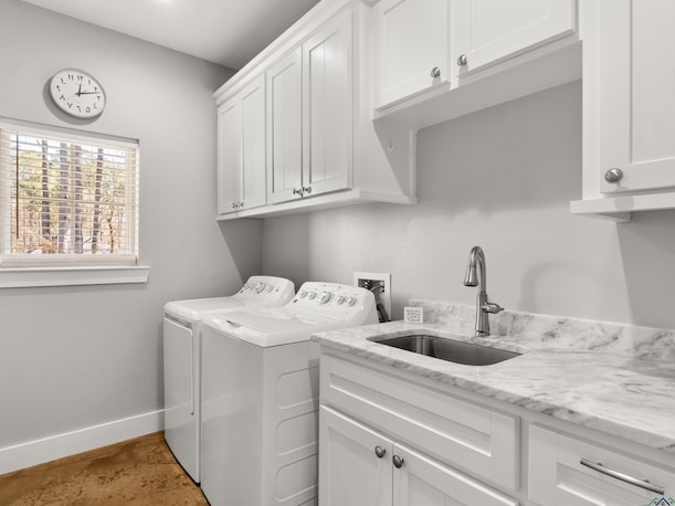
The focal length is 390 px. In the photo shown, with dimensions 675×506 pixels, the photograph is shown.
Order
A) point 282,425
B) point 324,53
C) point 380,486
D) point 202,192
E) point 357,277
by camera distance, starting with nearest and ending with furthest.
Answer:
point 380,486, point 282,425, point 324,53, point 357,277, point 202,192

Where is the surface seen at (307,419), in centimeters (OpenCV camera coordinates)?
(-13, 71, 167)

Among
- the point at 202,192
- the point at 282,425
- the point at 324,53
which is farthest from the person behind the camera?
the point at 202,192

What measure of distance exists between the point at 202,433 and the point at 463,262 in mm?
1562

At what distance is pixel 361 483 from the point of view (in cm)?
134

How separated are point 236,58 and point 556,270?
103 inches

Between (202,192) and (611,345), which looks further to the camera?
(202,192)

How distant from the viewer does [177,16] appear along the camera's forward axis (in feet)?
7.77

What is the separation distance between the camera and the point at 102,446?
2.50 metres

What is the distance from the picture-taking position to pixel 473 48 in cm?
133

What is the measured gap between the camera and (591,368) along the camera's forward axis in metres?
1.10

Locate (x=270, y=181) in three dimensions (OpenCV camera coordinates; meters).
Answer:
(-0.41, -0.43, 2.34)

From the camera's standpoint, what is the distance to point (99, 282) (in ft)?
8.17

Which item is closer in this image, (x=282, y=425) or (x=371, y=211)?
(x=282, y=425)

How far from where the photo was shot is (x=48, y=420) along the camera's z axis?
2341 mm

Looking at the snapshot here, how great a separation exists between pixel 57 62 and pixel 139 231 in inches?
43.7

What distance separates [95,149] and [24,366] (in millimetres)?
1383

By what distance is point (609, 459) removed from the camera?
2.54ft

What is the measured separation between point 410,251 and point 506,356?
28.4 inches

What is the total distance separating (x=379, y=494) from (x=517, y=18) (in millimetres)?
1565

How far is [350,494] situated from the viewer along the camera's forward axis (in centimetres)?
138

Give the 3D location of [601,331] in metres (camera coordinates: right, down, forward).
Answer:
(0.88, 0.26, 1.31)

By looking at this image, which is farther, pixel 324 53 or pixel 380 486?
pixel 324 53
